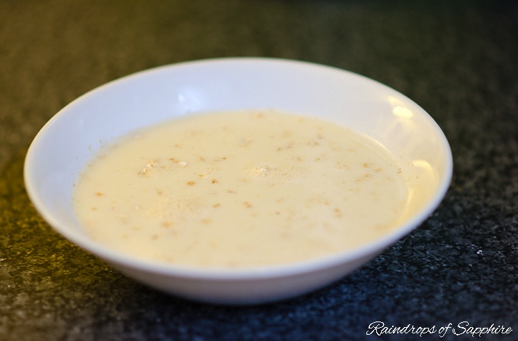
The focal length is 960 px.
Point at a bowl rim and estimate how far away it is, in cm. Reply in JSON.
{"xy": [236, 273], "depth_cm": 34.8}
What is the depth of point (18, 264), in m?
0.43
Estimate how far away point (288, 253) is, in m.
0.38
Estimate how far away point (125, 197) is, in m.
0.42
